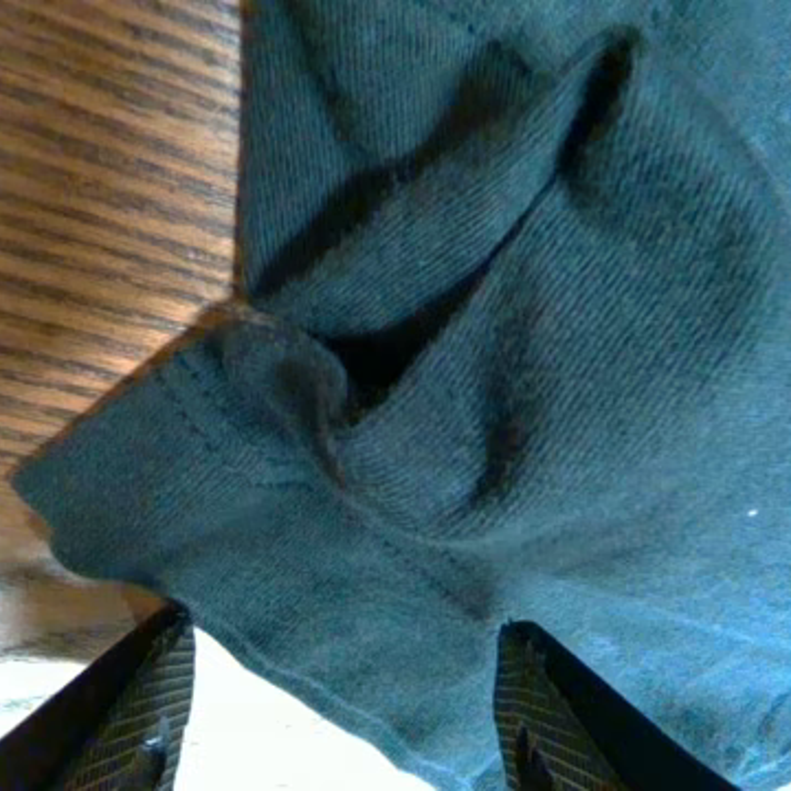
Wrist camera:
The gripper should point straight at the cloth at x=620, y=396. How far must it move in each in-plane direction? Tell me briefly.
3.3 cm right and 3.6 cm up, then it's aligned.
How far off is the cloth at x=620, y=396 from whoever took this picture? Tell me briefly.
About 8.3 cm from the camera.
